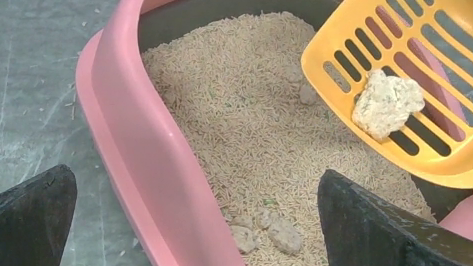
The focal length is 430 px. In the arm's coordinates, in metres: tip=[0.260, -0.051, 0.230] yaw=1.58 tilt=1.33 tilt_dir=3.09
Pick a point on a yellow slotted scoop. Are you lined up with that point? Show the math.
Yellow slotted scoop: at (430, 9)
Going straight down, the gripper lands at: (149, 247)
Offset right in the picture: about 0.130 m
Offset up in the picture: about 0.110 m
Picture right, in the arm's axes = (cos(yaw), sin(yaw)) = (cos(1.58), sin(1.58)) = (-0.009, 1.000)
Picture up, in the arm's axes = (-sin(yaw), cos(yaw)) = (-1.000, -0.009)
Move = offset right * picture right + offset up * picture up = 0.130 * (-0.009, 1.000) + 0.110 * (-1.000, -0.009) = (-0.111, 0.129) m
Goal = tip + move = (0.260, -0.051) + (-0.111, 0.129) = (0.149, 0.078) m
Length of the move = sqrt((-0.111)^2 + 0.129^2) = 0.170 m
Lined up (within 0.02 m)? 0.170 >= 0.02, so no
